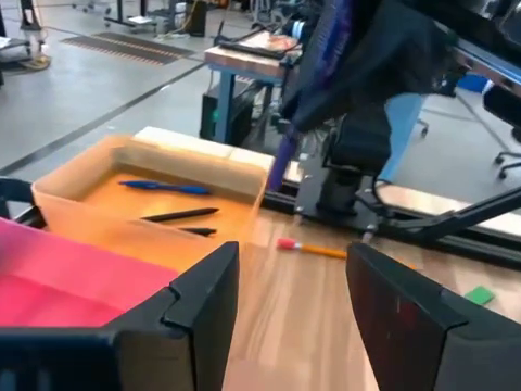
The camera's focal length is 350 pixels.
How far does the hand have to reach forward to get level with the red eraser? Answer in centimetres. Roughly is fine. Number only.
34
